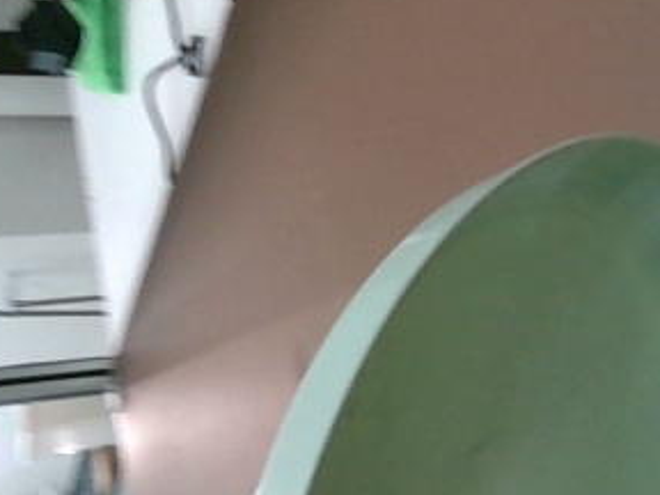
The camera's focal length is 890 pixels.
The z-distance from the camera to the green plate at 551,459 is 204mm.
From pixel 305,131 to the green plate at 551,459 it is 362mm.
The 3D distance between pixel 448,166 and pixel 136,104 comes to 650mm.
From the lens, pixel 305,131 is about 539mm away.
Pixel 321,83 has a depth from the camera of 512mm.
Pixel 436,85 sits 396mm from the camera.
